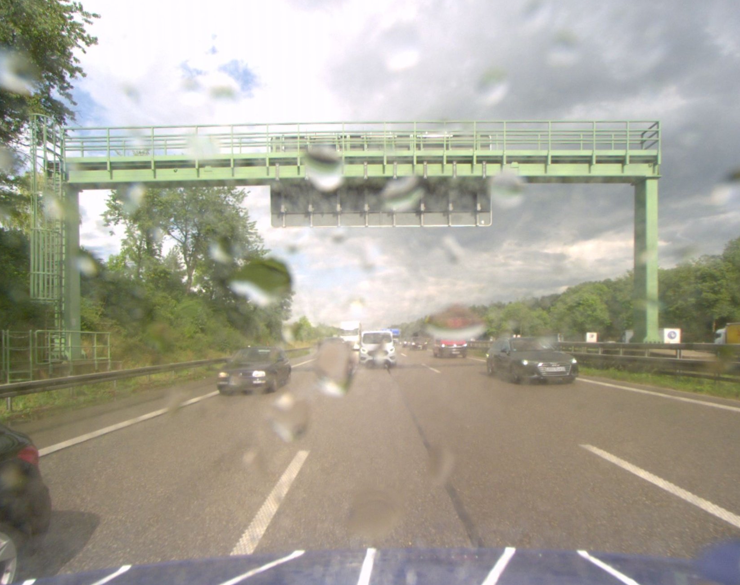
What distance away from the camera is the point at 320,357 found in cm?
3101

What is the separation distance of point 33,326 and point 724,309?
8581 cm

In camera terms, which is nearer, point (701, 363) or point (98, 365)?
point (701, 363)

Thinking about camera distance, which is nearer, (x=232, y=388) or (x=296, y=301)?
(x=232, y=388)

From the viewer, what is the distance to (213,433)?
24.3ft

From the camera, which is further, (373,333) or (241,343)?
(241,343)

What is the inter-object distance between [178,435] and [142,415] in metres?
3.08

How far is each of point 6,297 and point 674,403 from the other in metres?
22.2

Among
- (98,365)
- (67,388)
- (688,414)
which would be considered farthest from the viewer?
(98,365)

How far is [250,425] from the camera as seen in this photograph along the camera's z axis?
7.91 metres

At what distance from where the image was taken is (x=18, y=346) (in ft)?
47.3

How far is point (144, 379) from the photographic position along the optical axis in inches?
605

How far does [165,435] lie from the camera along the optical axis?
723 cm

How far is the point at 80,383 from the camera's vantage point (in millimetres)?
11354

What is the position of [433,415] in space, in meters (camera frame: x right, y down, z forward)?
(1.33, 2.61, 8.35)

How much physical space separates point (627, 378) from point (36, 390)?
53.2 feet

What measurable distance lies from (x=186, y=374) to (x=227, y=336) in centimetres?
1438

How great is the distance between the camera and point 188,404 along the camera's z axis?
11017 mm

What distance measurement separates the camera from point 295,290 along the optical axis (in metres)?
59.0

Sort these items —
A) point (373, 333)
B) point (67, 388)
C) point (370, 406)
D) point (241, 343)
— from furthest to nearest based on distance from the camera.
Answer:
1. point (241, 343)
2. point (373, 333)
3. point (67, 388)
4. point (370, 406)

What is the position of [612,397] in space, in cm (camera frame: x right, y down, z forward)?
(601, 263, 988)

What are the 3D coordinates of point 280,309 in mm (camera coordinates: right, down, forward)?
(-11978, 2436, 54576)

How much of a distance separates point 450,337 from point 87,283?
2292 cm
